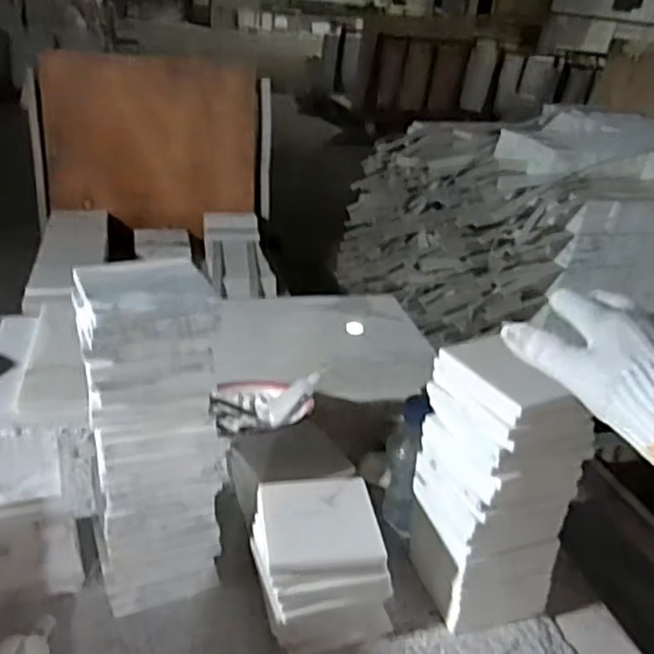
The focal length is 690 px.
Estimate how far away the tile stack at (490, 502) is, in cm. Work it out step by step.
Edges: (498, 336), (457, 632)
Real size ≈ 27.7 cm
Size in the image = √((498 − 457)² + (632 − 336)²) = 299 px
Distance from the camera = focal length × real size ÷ size in the image = 690 × 27.7 ÷ 299 = 63.9 cm
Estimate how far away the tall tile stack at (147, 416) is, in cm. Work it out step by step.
Edges: (140, 261), (176, 601)
Real size ≈ 31.2 cm
Size in the image = √((176 − 140)² + (601 − 261)²) = 342 px
Distance from the camera = focal length × real size ÷ size in the image = 690 × 31.2 ÷ 342 = 62.9 cm
